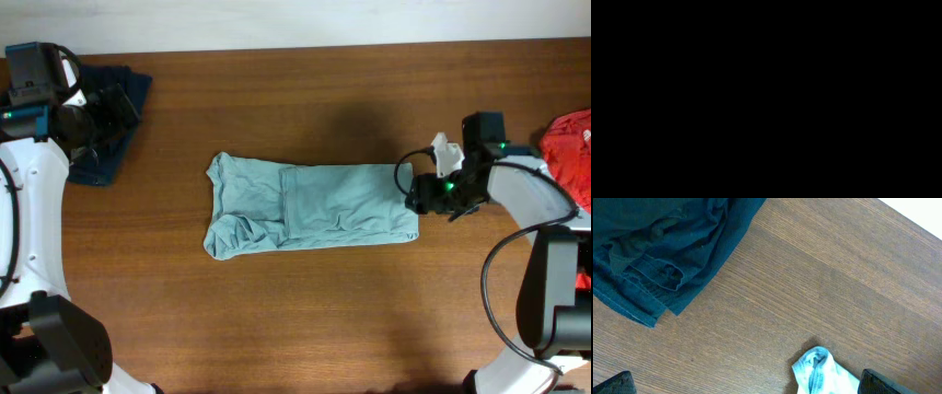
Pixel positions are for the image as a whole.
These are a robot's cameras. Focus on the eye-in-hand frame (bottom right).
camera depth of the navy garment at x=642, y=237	25.0 cm
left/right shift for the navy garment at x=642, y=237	11.5 cm to the left
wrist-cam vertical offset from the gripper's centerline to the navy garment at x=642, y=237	2.4 cm up
